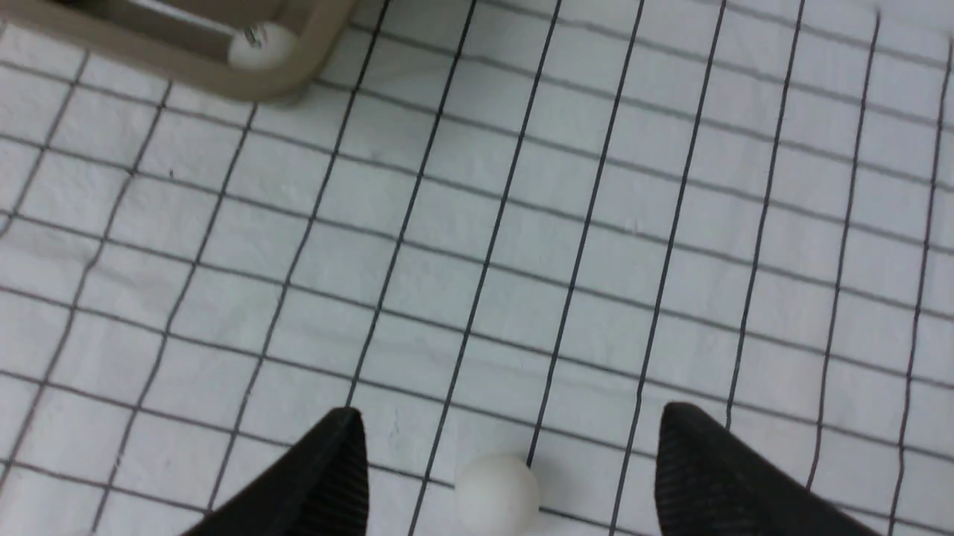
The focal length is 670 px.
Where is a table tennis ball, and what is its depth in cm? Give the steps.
Position in the image: (495, 490)
Edges: (455, 495), (539, 495)
Size in the image = 539 − 455 = 84 px
Actual size ≈ 4.3 cm
Distance from the camera = focal length × actual size ÷ size in the image = 670 × 4.3 ÷ 84 = 34.3 cm
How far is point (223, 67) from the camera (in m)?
0.313
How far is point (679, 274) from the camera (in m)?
0.388
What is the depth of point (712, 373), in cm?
37.6
